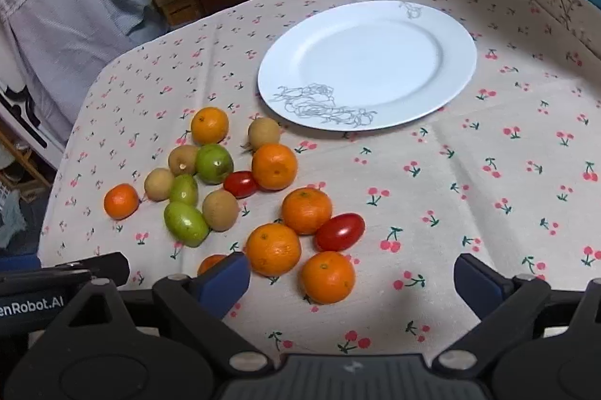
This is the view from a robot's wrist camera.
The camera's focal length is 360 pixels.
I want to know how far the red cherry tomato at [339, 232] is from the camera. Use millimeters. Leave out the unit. 208
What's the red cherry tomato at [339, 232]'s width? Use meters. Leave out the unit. 0.021
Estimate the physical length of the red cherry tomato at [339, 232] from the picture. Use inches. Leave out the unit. 1.2
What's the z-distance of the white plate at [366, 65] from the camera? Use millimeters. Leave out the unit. 323
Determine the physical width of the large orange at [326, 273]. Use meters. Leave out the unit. 0.030
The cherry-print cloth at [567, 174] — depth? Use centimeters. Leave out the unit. 21.9
